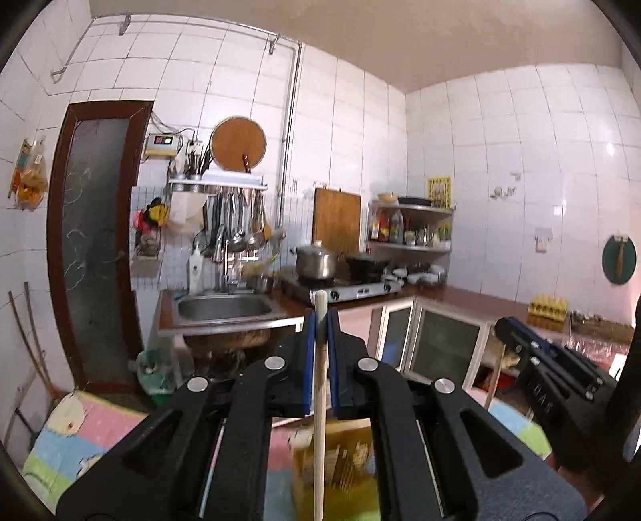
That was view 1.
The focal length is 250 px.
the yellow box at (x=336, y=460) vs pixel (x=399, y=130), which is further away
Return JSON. {"result": "pixel (x=399, y=130)"}
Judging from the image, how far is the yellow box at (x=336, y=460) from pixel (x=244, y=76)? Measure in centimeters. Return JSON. {"result_cm": 192}
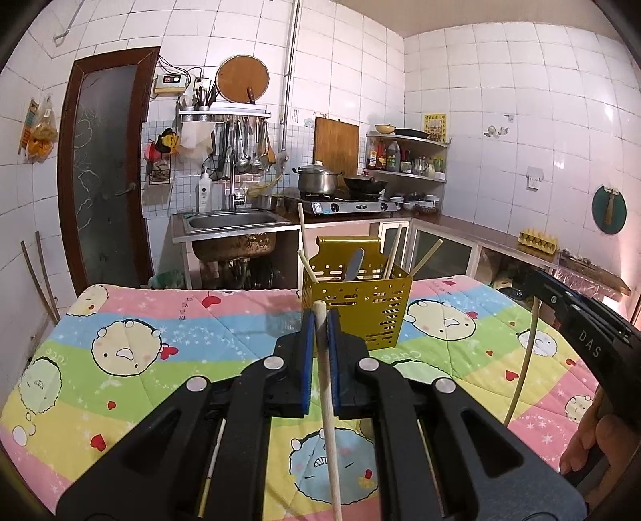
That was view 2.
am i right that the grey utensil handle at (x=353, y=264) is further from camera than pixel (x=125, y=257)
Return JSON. {"result": false}
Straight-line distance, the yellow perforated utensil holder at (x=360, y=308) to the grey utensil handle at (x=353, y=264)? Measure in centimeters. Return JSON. {"result_cm": 7}
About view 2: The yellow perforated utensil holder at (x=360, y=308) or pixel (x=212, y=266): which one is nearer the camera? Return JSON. {"result": "yellow perforated utensil holder at (x=360, y=308)"}
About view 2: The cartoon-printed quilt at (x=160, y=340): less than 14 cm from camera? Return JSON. {"result": false}
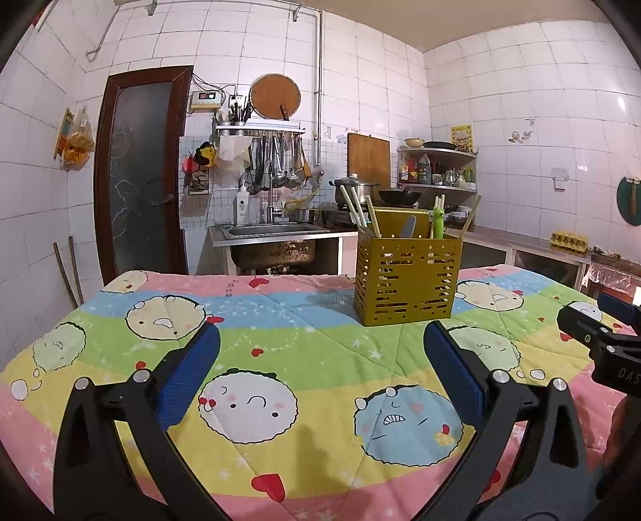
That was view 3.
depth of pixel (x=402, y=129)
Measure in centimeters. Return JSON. {"result_cm": 202}
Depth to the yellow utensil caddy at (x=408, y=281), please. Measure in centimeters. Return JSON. {"result_cm": 33}
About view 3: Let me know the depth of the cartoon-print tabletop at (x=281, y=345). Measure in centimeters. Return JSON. {"result_cm": 29}
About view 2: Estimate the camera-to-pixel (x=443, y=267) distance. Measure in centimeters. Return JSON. {"result_cm": 156}
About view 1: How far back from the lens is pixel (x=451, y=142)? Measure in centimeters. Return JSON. {"result_cm": 186}
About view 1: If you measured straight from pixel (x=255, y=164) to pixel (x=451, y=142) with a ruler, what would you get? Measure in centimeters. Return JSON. {"result_cm": 171}
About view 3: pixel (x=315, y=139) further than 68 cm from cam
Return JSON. {"result": true}
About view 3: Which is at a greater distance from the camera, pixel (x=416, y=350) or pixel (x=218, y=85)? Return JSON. {"result": "pixel (x=218, y=85)"}
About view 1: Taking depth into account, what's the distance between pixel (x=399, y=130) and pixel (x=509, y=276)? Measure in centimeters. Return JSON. {"result_cm": 172}
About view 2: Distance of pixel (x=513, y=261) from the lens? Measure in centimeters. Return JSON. {"result_cm": 144}
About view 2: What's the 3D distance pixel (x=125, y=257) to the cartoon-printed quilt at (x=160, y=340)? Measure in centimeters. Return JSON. {"result_cm": 135}
